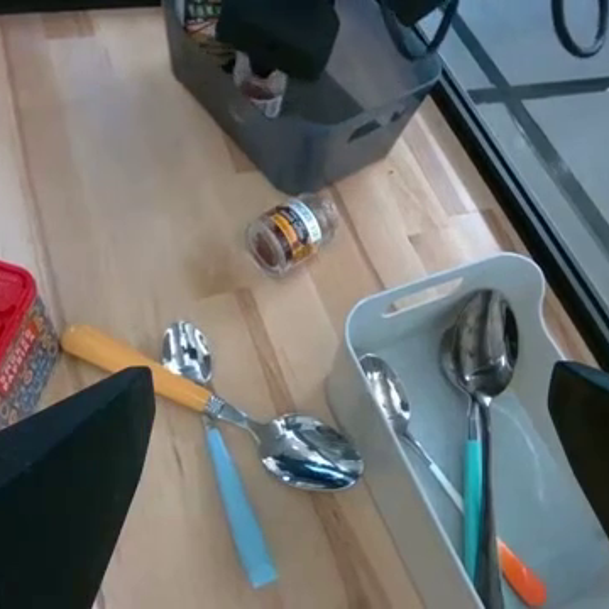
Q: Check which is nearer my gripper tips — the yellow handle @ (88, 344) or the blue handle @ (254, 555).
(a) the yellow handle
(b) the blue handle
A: b
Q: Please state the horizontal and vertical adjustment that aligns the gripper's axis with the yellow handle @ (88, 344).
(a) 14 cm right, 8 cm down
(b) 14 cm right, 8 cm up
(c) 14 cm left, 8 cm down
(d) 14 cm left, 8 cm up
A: c
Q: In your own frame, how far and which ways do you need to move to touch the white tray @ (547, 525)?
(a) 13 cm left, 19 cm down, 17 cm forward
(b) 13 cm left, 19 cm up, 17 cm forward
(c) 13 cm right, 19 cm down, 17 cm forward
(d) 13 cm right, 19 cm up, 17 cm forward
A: c
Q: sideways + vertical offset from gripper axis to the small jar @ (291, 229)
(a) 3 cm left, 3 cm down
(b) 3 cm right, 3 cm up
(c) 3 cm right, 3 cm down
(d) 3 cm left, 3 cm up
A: a
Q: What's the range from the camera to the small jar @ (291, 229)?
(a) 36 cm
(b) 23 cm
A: a
